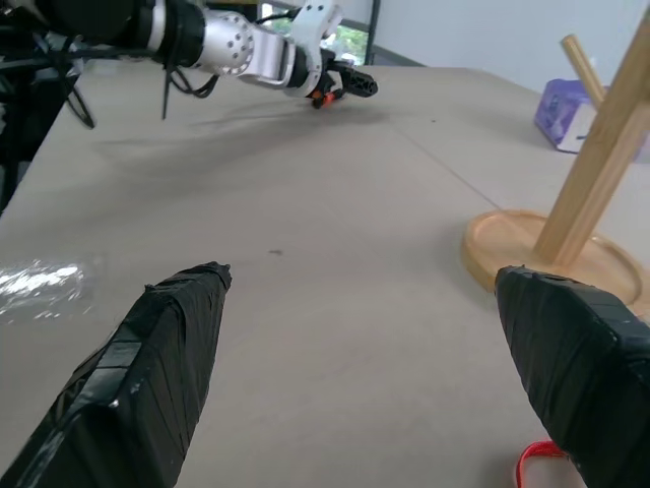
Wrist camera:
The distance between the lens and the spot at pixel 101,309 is 24 centimetres.
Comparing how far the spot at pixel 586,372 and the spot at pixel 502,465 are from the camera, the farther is the spot at pixel 502,465.
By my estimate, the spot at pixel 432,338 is 24 centimetres from the camera.
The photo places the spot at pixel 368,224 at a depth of 33 centimetres.
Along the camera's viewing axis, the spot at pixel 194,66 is 37 centimetres out.
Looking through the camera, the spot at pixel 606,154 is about 25 centimetres away.
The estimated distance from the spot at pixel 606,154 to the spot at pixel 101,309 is 32 centimetres.
